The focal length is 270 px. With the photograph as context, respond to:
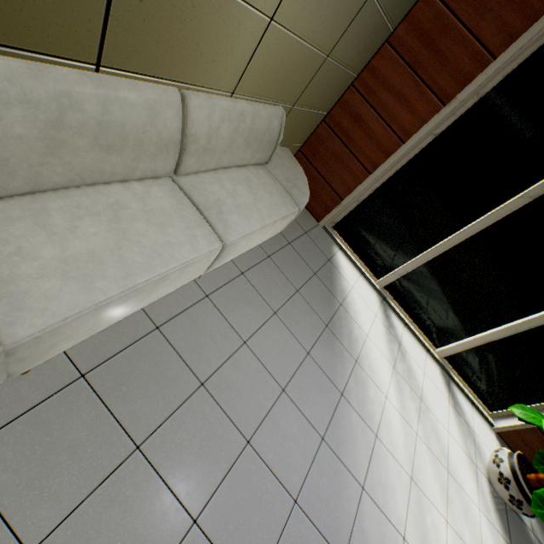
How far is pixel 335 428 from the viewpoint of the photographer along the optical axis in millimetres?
2358

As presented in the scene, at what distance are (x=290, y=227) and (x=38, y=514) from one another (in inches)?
128

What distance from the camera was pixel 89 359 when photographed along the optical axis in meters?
1.59

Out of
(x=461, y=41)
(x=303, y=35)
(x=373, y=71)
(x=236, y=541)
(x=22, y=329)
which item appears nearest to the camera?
(x=22, y=329)

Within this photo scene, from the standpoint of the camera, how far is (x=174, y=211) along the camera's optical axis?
1.72 metres

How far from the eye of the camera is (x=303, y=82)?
2.57m

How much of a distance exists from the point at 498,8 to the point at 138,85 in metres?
3.34

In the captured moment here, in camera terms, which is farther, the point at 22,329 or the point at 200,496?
the point at 200,496

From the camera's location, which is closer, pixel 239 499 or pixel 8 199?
pixel 8 199

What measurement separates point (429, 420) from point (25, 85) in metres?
4.31

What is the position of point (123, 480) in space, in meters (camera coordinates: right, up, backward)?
(-0.76, -1.07, -1.40)

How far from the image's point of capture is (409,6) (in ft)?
9.02

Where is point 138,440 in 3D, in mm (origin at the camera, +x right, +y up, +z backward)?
(-740, -936, -1525)

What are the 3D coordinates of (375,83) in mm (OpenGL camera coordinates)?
(1209, 2212, -3208)

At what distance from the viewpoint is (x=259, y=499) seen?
5.65ft

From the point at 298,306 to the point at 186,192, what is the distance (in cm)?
162

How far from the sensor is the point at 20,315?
3.37ft

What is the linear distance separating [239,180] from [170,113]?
834mm

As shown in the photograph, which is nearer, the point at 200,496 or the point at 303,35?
the point at 200,496

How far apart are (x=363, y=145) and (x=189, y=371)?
3.32 metres

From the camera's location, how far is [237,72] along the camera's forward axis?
189 cm

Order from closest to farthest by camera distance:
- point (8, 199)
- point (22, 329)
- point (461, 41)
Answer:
point (22, 329) → point (8, 199) → point (461, 41)

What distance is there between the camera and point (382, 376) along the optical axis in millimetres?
3139
